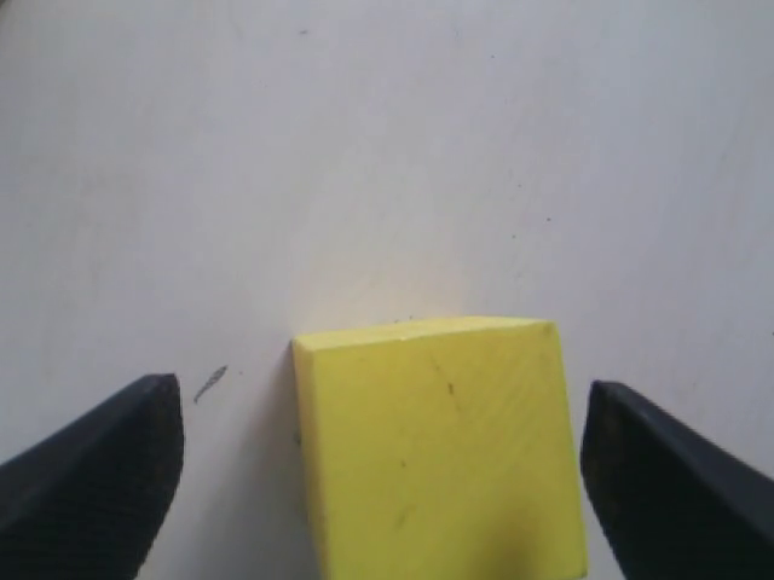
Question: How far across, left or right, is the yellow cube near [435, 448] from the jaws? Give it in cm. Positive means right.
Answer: +0.9

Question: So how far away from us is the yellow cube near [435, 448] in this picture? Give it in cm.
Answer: 13.0

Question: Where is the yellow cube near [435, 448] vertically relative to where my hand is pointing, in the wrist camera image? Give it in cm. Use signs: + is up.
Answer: -1.2

